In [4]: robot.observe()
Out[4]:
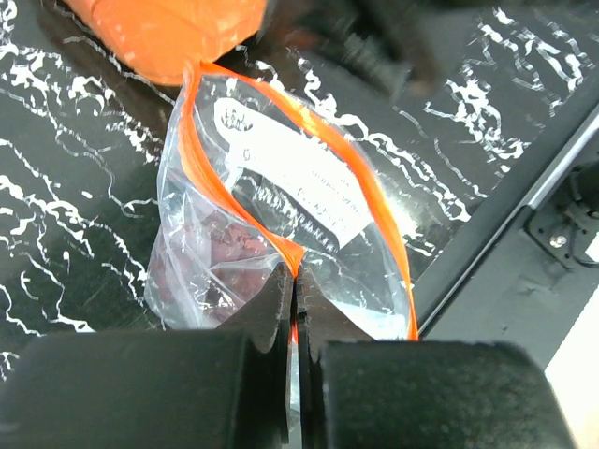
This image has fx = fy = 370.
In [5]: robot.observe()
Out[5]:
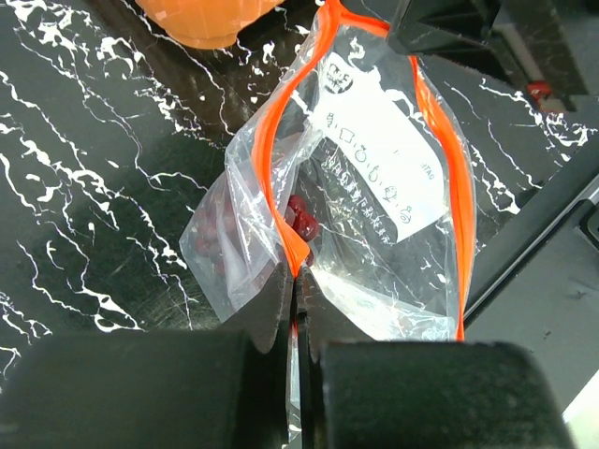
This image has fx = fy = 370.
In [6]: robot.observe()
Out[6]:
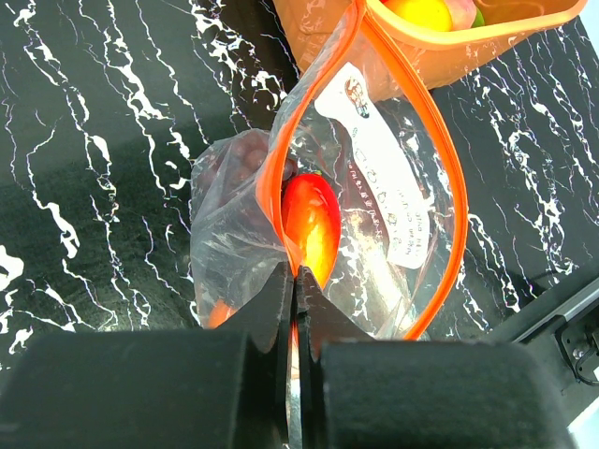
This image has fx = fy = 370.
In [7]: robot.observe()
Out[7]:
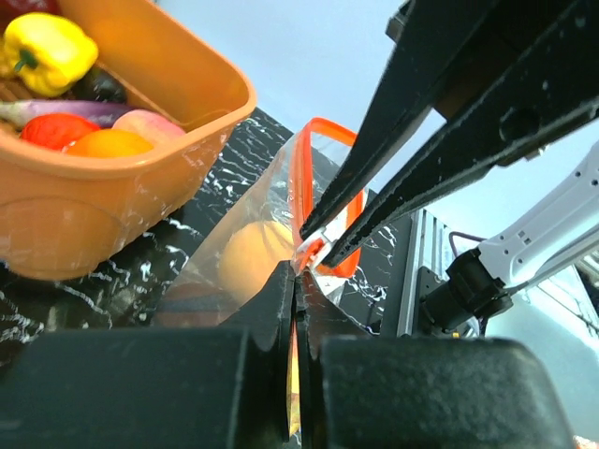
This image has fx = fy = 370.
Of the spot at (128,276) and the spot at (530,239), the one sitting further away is the spot at (530,239).
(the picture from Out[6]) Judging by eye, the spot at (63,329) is 31.1 centimetres from the camera.
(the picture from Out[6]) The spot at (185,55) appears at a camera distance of 38.0 centimetres.
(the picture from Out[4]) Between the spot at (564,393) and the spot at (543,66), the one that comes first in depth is the spot at (564,393).
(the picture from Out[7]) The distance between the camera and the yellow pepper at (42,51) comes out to 37.9 centimetres.
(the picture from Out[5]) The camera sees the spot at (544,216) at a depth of 37.3 centimetres.
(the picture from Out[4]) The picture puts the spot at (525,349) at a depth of 37.8 centimetres.
